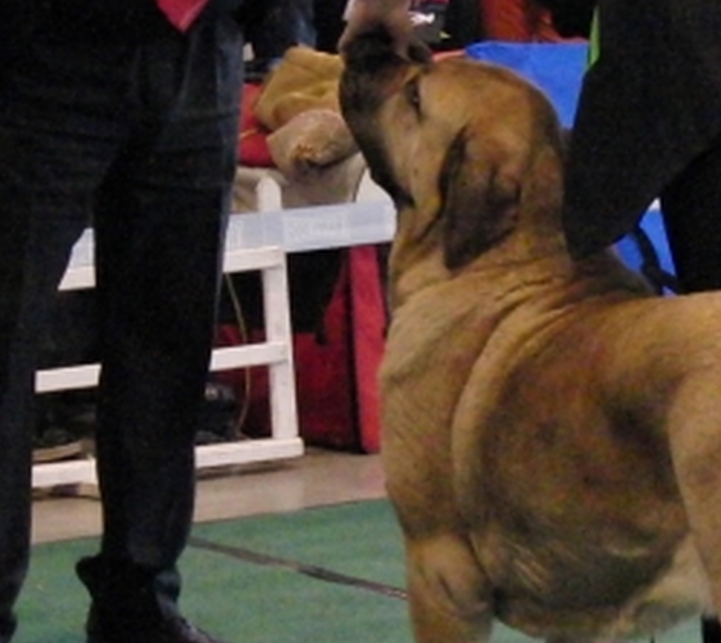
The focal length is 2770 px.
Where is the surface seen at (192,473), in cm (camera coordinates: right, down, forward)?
(-27, 25, 456)

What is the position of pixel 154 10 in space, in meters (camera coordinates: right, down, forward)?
(-0.31, -0.47, 4.21)

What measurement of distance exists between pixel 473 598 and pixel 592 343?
1.29 feet

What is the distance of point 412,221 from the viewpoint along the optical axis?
11.5ft

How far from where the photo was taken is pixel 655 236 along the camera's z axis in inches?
246

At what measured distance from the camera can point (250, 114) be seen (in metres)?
6.64

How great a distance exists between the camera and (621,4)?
10.9ft

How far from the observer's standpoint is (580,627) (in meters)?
3.36

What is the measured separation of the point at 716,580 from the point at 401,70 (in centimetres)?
80

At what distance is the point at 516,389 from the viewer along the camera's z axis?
331 centimetres

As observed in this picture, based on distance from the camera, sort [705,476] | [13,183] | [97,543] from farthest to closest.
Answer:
[97,543]
[13,183]
[705,476]

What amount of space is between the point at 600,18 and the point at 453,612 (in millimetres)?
760

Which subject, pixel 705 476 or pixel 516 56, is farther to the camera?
pixel 516 56

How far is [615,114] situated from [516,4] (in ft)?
12.1

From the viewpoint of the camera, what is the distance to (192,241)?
14.6ft

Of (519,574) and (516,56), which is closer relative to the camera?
(519,574)

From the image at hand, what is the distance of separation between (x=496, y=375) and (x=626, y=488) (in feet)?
0.83

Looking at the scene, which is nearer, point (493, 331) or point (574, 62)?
point (493, 331)

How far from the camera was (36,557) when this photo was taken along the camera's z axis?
5372 millimetres

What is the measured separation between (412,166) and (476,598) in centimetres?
54

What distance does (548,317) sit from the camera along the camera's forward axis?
3.36 metres

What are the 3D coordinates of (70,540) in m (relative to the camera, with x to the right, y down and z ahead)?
(-0.57, 0.43, 5.53)

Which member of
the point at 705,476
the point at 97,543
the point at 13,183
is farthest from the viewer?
the point at 97,543
